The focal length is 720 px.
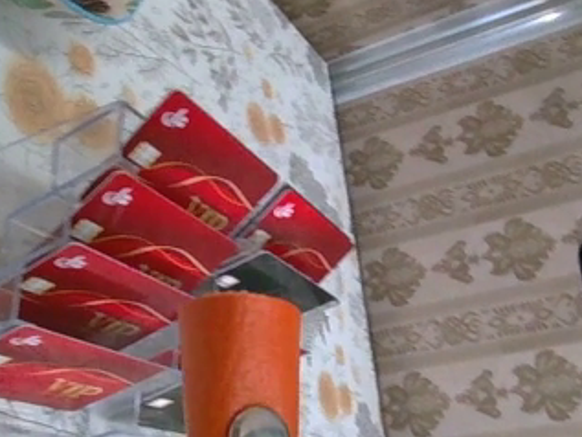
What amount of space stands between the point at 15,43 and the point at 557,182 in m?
0.59

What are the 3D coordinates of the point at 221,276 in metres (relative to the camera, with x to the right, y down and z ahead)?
(-0.033, 0.027, 0.333)

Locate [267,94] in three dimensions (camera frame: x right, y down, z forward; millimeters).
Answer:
(-23, -113, 655)

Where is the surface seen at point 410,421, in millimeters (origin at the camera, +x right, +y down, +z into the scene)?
(123, 212, 757)

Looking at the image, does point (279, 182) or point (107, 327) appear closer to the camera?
point (107, 327)

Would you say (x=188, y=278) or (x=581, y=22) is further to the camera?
(x=581, y=22)

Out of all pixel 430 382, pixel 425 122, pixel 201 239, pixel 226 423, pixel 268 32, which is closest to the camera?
pixel 226 423

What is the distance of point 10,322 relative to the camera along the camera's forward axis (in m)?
0.24

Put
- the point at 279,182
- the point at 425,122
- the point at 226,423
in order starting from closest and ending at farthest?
the point at 226,423 < the point at 279,182 < the point at 425,122

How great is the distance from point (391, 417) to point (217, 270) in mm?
499

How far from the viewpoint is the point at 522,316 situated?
74.1 centimetres

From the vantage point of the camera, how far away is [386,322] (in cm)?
80.0

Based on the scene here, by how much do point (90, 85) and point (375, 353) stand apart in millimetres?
496

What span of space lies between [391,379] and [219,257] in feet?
1.68

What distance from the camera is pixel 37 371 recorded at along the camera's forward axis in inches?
10.65

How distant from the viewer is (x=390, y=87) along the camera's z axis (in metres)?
0.88

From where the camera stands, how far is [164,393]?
0.33m

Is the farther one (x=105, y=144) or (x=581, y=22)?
(x=581, y=22)

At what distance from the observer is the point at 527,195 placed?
2.545 feet

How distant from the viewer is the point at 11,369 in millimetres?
264

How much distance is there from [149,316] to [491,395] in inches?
20.47

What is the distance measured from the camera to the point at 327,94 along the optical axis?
828mm

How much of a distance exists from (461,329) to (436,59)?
1.029 feet
